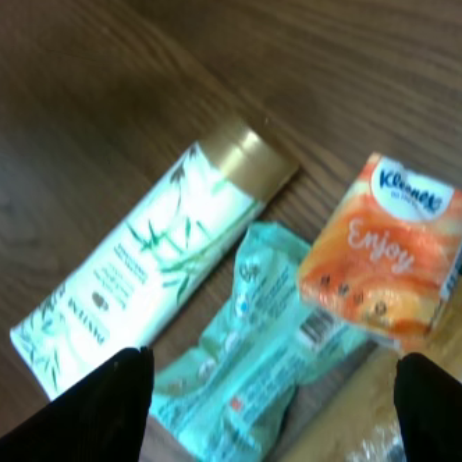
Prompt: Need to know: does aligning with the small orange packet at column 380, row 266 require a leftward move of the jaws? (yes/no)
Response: no

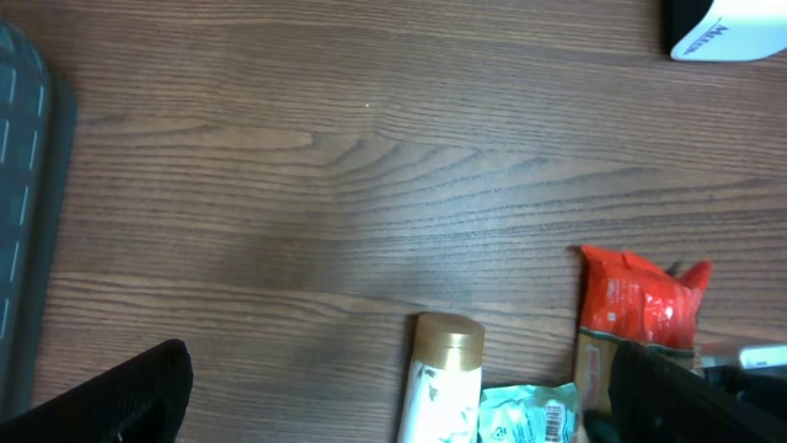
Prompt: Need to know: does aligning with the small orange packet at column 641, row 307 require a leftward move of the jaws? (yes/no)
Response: no

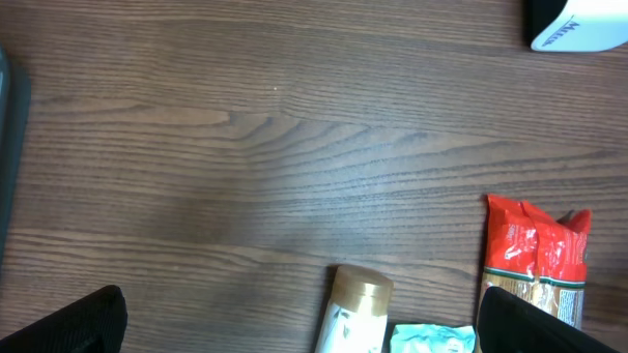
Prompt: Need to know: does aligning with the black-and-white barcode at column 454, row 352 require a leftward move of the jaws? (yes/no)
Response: no

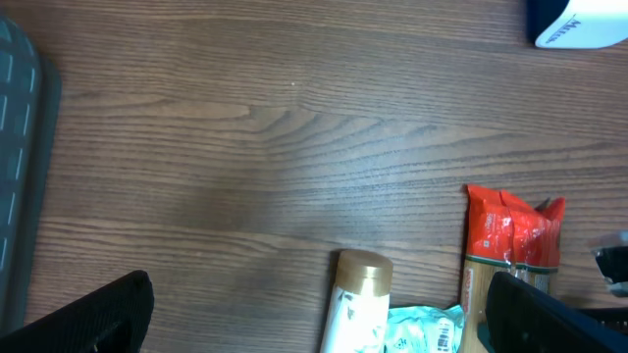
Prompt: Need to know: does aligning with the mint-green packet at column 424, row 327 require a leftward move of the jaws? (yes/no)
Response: no

